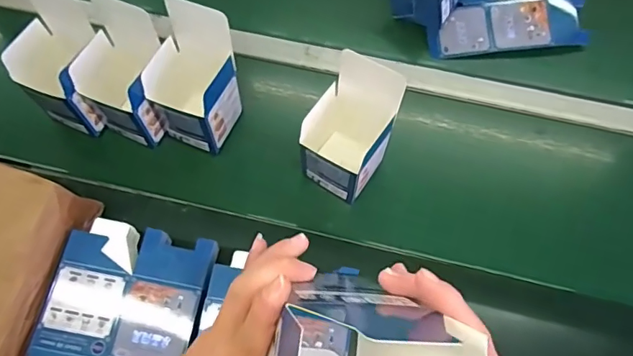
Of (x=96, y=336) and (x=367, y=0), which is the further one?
(x=367, y=0)

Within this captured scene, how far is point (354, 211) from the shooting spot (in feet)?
2.422

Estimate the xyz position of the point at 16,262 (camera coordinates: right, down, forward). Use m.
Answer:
(-0.308, 0.087, 0.493)

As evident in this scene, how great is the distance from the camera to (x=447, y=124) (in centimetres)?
68.5

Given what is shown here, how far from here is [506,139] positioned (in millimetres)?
674

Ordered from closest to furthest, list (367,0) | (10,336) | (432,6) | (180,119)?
(10,336) < (180,119) < (432,6) < (367,0)

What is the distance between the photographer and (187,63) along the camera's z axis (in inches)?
26.23

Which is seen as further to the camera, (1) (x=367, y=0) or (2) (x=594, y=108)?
(1) (x=367, y=0)

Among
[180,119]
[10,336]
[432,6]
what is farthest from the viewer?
[432,6]

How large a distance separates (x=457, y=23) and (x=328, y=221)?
354 mm

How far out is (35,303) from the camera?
1.651 ft

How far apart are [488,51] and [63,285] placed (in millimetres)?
639

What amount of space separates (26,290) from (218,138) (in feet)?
0.930

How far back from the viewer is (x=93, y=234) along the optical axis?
539mm

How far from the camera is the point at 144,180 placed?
860 millimetres

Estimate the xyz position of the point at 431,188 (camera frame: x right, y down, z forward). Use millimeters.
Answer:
(173, 17, 717)

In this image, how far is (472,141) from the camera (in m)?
0.684

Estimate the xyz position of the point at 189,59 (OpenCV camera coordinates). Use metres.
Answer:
(-0.173, -0.161, 0.663)

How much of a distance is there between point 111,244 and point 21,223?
9.0cm

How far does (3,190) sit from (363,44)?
2.571 ft

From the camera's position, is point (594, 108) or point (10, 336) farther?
point (594, 108)

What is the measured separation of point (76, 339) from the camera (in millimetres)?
502

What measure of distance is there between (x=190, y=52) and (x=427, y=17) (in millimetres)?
342
